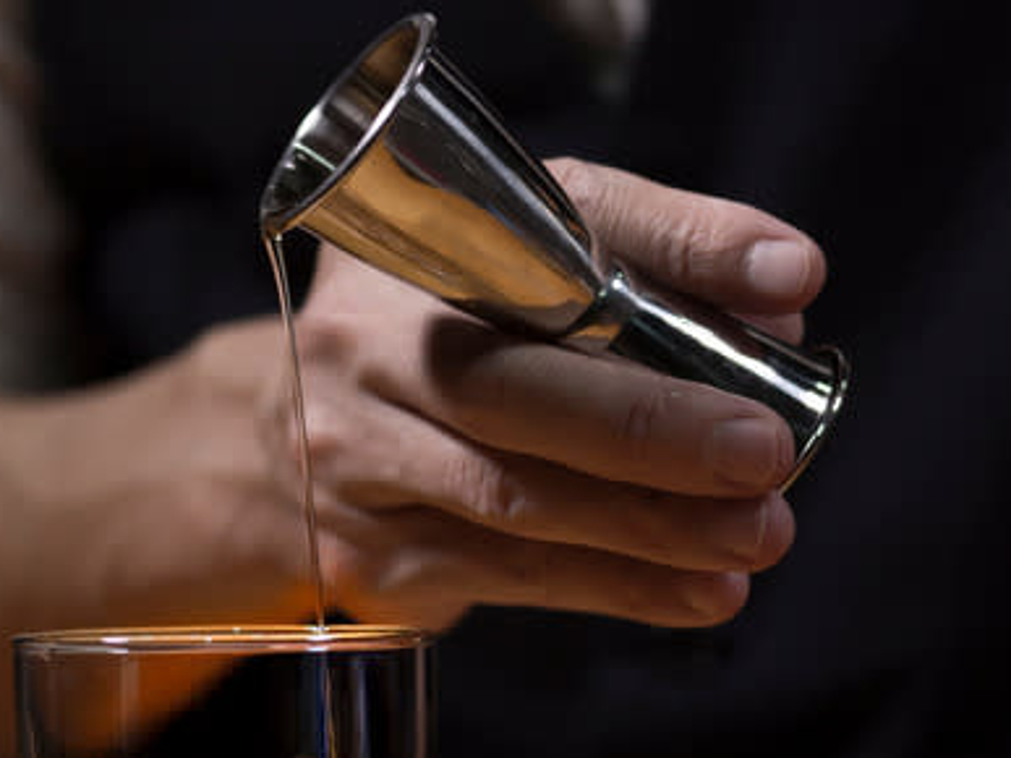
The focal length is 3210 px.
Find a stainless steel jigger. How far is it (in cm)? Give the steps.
Pixel: (508, 233)
Edge pixels: (309, 113), (826, 427)
Size in pixels = √((826 - 309)² + (427 - 113)²) = 605 px
Physical size ≈ 11.4 cm
Distance from the camera = focal length × physical size / size in pixels = 3210 × 11.4 / 605 = 60.5 cm
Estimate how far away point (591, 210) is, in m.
0.625
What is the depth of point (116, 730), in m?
0.603
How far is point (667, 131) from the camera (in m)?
0.894
